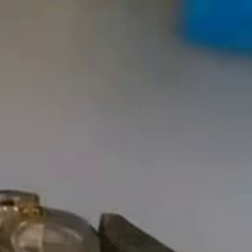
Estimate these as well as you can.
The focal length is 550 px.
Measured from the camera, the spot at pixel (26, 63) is 14.4 centimetres away.
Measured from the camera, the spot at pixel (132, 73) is 15.3 centimetres away.
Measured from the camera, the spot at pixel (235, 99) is 16.1 centimetres away.
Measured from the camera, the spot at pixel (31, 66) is 14.4 centimetres away.
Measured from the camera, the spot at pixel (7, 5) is 14.5 centimetres away.
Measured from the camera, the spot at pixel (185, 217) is 15.0 centimetres away.
